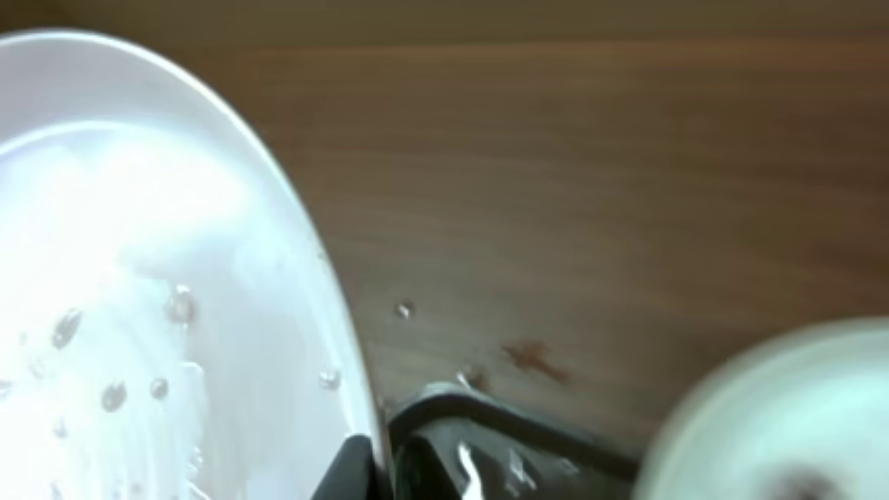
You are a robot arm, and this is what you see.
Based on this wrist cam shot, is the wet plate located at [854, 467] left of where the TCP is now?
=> nope
